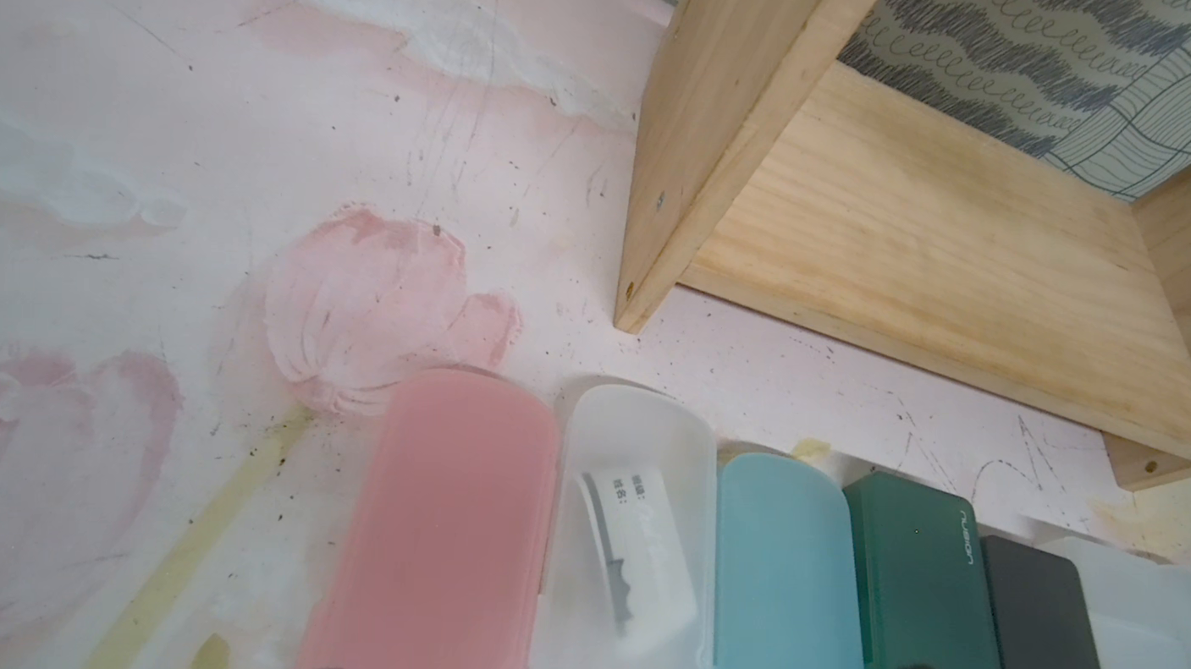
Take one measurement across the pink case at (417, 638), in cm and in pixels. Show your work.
True size ~ 7.8 cm
Opposite edges: (312, 622), (526, 656)
Size in the image = sqrt((526 - 312)**2 + (656 - 622)**2) = 217 px
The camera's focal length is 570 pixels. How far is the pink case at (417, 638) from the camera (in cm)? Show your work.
Distance = focal length * true size / size in the image = 570 * 7.8 / 217 = 20.5 cm
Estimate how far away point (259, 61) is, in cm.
30.2
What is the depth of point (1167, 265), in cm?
41.2
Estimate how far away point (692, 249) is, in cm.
25.1
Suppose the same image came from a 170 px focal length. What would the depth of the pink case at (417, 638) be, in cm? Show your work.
Distance = focal length * true size / size in the image = 170 * 7.8 / 217 = 6.1 cm
